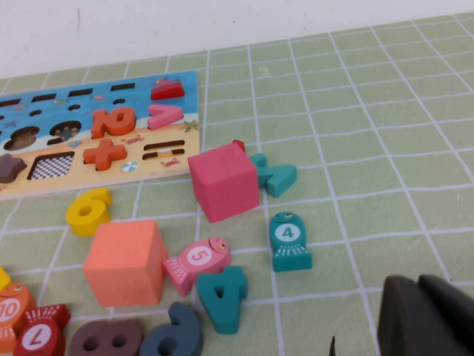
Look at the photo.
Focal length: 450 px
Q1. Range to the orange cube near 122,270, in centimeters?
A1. It's roughly 24.9 cm from the lens.

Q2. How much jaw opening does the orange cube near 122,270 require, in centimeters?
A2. Looks like 4.6 cm.

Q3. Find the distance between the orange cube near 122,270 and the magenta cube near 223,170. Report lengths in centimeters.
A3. About 9.3 cm apart.

